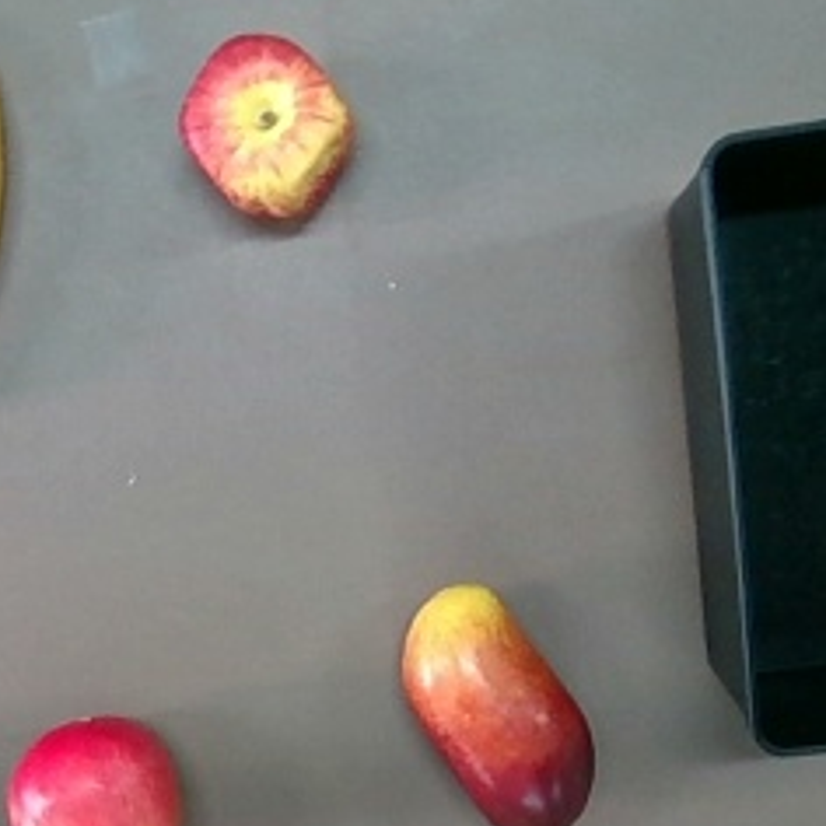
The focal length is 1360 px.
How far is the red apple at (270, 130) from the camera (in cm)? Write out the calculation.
Real size ≈ 7.3 cm
Edge pixels: (203, 63), (331, 191)
Size in the image = √((331 − 203)² + (191 − 63)²) = 181 px
Depth = focal length × real size ÷ size in the image = 1360 × 7.3 ÷ 181 = 54.9 cm
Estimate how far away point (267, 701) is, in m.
0.64
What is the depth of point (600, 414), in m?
0.61
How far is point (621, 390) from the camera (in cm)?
61.2
